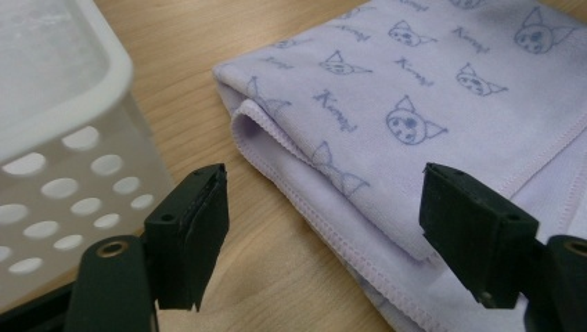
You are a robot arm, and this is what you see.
(1) How far from the camera would you say the surface at <107, 199> is? Tell me briefly.
Solution: 11.3 cm or so.
(2) For the log: distance between the surface at <107, 199> and the surface at <43, 101>? Tell me briefly.
Solution: Around 12.3 cm, point to point.
(3) What is the distance between the camera and the surface at <554, 43>? Tell me briefly.
Solution: 17.8 cm, roughly.
